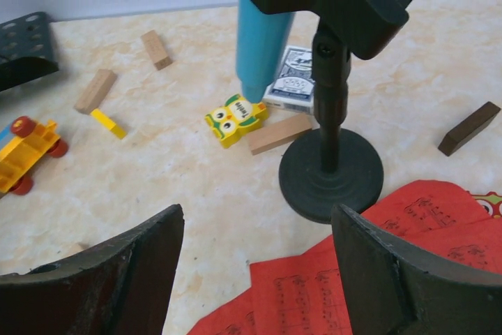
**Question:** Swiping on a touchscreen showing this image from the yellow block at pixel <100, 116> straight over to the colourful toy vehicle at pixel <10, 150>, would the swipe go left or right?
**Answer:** Left

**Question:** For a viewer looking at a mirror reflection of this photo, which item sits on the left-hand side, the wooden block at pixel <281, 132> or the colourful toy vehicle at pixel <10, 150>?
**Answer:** The wooden block

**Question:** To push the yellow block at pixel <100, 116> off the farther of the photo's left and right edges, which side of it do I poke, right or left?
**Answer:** Left

